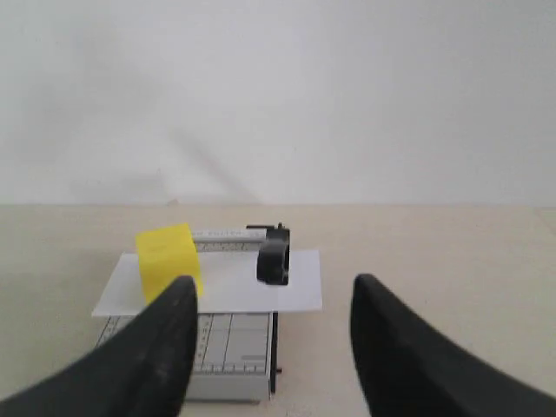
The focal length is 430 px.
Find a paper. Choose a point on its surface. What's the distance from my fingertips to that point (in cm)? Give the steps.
Where the fingertips would meet: pixel (275, 304), depth ~ 12.0 cm
Paper: pixel (167, 251), depth ~ 46.3 cm
Forward = object depth - fingertip depth = 46.3 - 12.0 = 34.3 cm
Right of the fingertips ~ -11.8 cm
Down from the fingertips ~ 3.4 cm
Straight-line distance = sqrt(forward**2 + right**2 + down**2) = sqrt(34.3**2 + (-11.8)**2 + 3.4**2) = 36.4 cm
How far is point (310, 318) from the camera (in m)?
0.505
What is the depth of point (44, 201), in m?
0.761
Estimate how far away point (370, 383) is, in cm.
10.2
